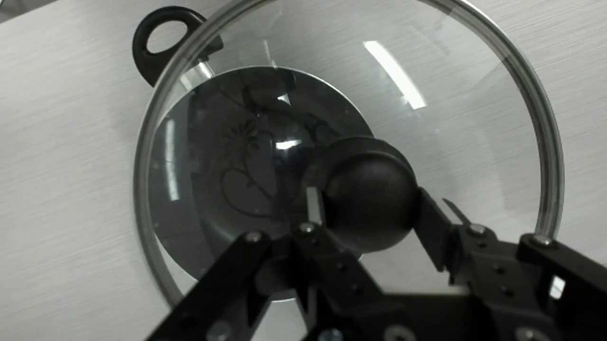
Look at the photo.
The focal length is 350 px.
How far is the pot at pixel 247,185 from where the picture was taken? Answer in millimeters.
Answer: 208 mm.
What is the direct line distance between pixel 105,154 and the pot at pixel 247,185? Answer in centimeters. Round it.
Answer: 33 cm.
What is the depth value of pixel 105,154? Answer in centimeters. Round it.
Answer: 44 cm.
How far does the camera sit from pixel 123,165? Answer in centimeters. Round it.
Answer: 45 cm.
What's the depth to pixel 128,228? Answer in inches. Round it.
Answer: 18 in.
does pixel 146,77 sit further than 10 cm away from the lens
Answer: Yes.
